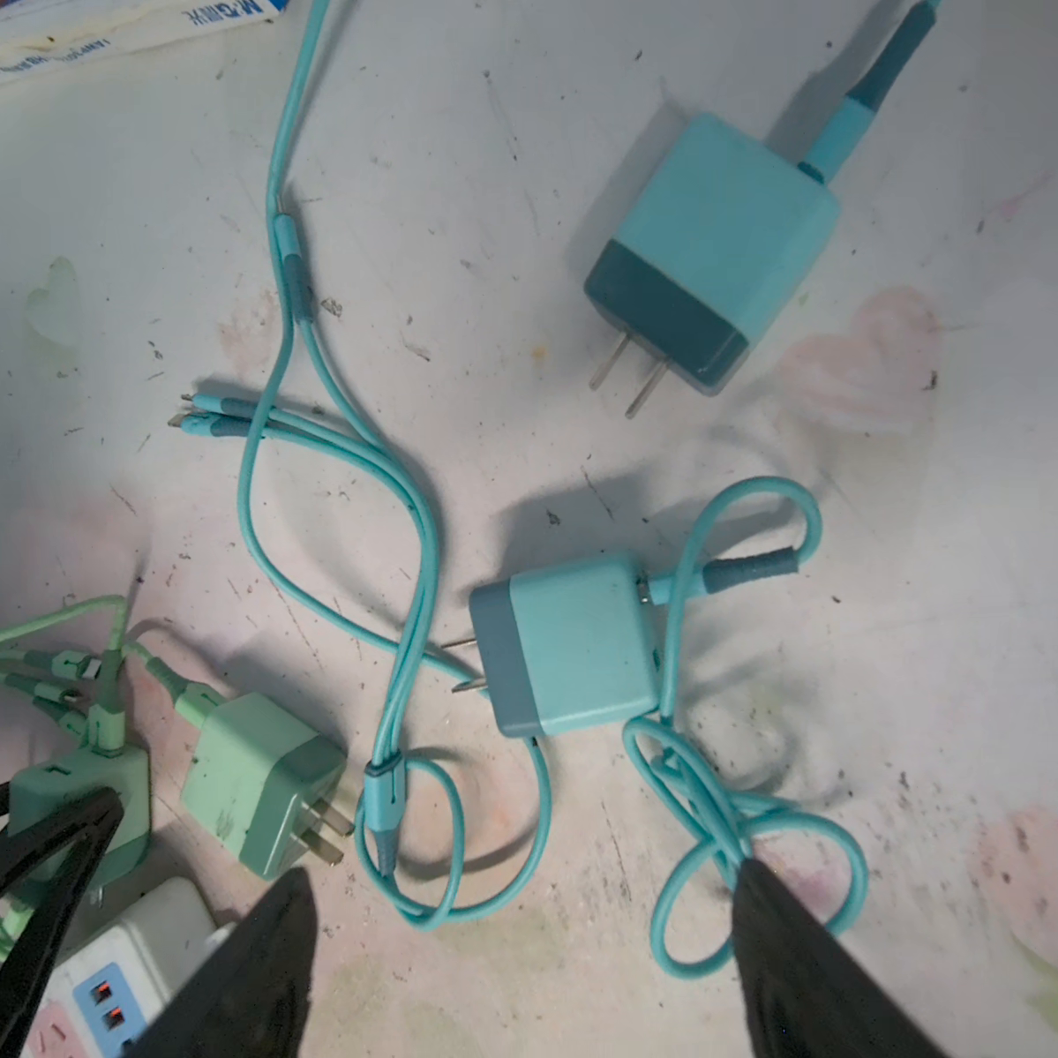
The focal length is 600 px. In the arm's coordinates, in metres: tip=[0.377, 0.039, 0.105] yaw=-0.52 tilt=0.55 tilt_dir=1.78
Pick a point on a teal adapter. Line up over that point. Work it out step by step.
Teal adapter: pixel (570, 647)
Going straight down, the gripper lands at: (611, 731)
Offset right in the picture ≈ -0.009 m
Offset up in the picture ≈ 0.024 m
Picture right, in the arm's axes = (cos(yaw), sin(yaw)) = (cos(-0.52), sin(-0.52)) = (0.868, -0.497)
Picture up, in the arm's axes = (-sin(yaw), cos(yaw)) = (0.497, 0.868)
Move = offset right × picture right + offset up × picture up = -0.009 × (0.868, -0.497) + 0.024 × (0.497, 0.868) = (0.004, 0.025) m
Target = tip + move = (0.377, 0.039) + (0.004, 0.025) = (0.381, 0.064) m
Distance to move = √(0.004² + 0.025²) = 0.025 m
Lined up before moving (within 0.02 m)? 0.025 ≥ 0.02, so no
